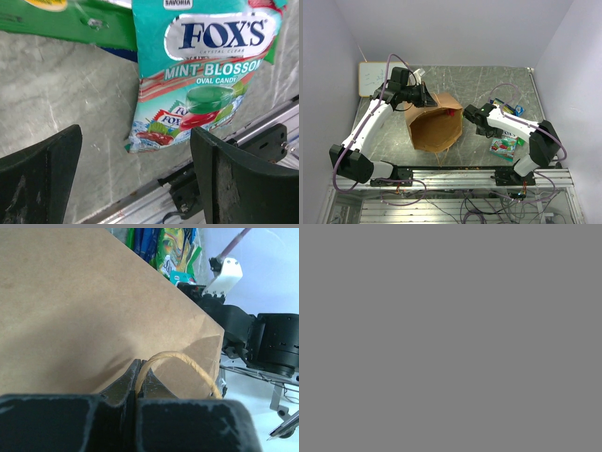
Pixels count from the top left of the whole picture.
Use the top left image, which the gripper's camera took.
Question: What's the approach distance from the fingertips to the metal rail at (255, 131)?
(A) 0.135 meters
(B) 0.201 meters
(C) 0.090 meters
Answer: (C)

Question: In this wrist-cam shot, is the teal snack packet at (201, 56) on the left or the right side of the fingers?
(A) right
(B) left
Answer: (A)

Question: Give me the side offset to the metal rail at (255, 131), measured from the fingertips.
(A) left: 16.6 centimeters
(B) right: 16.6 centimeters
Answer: (B)

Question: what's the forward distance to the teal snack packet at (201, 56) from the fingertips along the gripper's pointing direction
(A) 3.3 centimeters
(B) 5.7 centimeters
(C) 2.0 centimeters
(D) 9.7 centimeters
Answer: (B)

